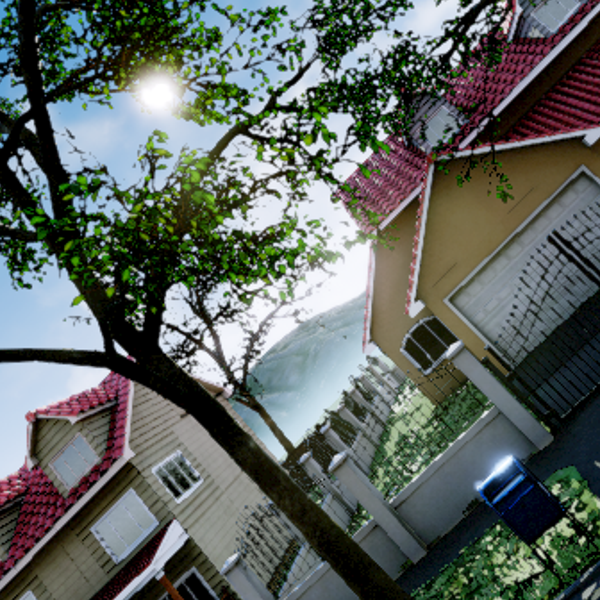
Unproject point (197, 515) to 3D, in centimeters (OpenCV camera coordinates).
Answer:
(-326, 668, 1934)

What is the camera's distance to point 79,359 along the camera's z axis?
8.98m

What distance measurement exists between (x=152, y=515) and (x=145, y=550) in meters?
0.98

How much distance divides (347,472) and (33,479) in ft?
49.8

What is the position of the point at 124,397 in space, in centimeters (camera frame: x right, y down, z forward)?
(-609, 321, 2058)

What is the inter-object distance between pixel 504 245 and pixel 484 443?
237 inches

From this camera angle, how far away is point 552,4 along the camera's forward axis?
19.9m

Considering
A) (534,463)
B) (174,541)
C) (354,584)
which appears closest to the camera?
(354,584)

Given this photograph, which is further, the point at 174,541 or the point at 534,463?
the point at 174,541

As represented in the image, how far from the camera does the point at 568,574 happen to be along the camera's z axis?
773 centimetres

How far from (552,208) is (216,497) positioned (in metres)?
14.5

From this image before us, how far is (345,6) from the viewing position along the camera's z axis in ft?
41.6

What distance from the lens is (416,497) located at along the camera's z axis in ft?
39.9

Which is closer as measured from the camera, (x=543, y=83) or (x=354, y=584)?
(x=354, y=584)

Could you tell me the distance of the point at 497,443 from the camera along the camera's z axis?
1167cm

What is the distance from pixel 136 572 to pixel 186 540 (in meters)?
1.88

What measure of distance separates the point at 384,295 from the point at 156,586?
40.0ft

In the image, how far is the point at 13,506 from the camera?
21.5 metres

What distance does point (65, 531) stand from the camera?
1947 centimetres

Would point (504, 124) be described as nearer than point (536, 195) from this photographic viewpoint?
No

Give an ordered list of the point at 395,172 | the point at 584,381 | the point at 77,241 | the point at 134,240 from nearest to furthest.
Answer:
the point at 77,241 < the point at 134,240 < the point at 584,381 < the point at 395,172

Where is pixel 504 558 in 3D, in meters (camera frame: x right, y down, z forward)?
(3.15, 3.87, 9.29)

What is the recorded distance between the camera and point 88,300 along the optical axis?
9.98 metres
